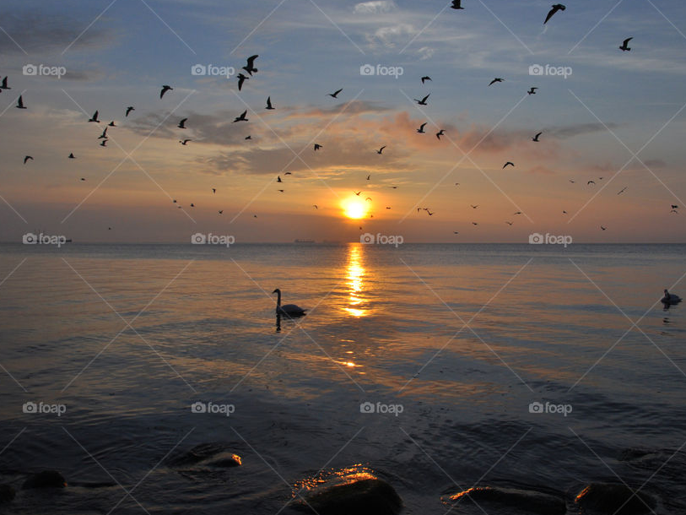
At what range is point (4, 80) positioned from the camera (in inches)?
938

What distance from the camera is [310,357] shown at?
24296 mm

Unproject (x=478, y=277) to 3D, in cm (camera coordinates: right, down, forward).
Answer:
(1949, 290, 7497)

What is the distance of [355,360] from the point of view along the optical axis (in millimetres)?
23643

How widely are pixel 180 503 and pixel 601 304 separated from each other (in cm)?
4037

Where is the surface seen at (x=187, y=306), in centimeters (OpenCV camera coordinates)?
(-1194, 383, 4111)

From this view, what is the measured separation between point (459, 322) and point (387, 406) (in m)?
17.9

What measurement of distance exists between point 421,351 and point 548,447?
11.5 m

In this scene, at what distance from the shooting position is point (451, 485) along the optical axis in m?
12.1

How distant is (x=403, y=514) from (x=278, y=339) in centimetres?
1872

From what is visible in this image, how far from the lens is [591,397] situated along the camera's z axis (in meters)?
18.3

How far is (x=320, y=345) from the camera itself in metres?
26.9

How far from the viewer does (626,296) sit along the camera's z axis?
48751 millimetres

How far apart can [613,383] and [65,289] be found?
49310 mm

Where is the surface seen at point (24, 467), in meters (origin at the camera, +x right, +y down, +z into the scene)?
(-7.67, 5.06, 13.00)

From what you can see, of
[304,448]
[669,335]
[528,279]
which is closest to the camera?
[304,448]

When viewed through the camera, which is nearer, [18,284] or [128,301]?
[128,301]

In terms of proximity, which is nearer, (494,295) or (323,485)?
(323,485)

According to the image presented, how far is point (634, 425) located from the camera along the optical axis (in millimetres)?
15498

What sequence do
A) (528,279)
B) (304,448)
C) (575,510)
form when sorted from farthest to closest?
(528,279) > (304,448) > (575,510)

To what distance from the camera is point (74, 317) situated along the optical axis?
34.4 metres

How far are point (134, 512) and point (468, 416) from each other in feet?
32.2
